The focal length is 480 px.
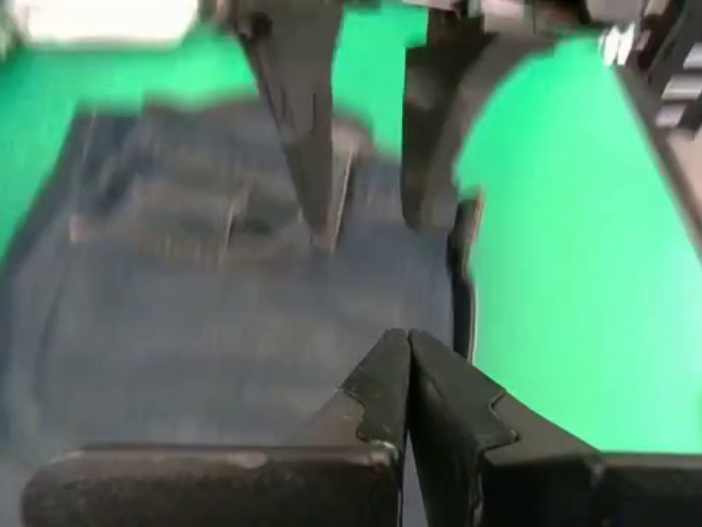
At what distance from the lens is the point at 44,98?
0.40 m

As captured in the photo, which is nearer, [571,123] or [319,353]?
[319,353]

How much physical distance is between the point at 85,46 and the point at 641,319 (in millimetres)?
507

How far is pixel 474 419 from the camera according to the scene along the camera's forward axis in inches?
2.55

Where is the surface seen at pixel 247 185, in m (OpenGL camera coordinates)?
(-0.072, 0.054, -0.330)

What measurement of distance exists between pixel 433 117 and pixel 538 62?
303 millimetres

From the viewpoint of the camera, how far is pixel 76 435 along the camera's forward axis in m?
0.23

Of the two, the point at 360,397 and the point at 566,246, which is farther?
the point at 566,246

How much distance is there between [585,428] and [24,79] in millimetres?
508

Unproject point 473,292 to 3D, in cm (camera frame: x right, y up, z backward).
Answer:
(7.7, -1.8, -29.7)

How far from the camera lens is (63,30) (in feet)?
1.38

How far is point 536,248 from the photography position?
12.59 inches

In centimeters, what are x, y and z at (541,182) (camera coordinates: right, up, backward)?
(14.1, 6.0, -35.0)

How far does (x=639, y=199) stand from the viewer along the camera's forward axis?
34.1 cm

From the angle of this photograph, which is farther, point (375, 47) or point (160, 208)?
point (375, 47)

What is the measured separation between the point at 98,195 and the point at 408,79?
0.23m

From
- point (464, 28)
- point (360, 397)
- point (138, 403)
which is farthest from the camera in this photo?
point (138, 403)

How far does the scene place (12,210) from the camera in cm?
33.4

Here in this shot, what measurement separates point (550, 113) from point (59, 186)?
1.239ft

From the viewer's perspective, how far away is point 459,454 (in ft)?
0.21

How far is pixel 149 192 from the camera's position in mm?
322

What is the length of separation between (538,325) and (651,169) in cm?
17.0

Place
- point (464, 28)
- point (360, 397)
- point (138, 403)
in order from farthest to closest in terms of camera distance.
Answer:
point (138, 403), point (464, 28), point (360, 397)
